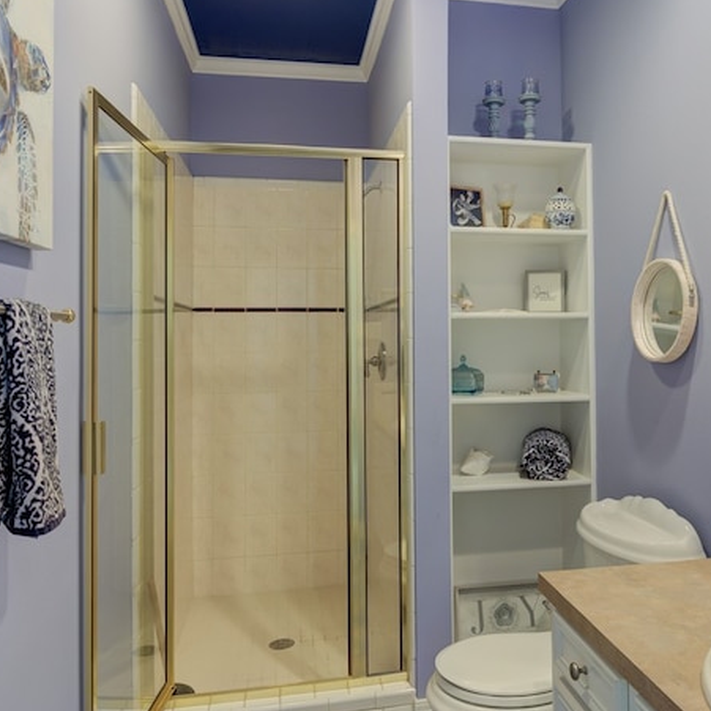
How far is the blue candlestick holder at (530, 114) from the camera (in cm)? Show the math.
Endpoints: (530, 81), (530, 140)
Physical span ≈ 22.5 cm
Apparent span = 140 − 81 = 59 px
Focal length ≈ 700 px
Distance from the camera = focal length × physical span / apparent span = 700 × 22.5 / 59 = 266.9 cm
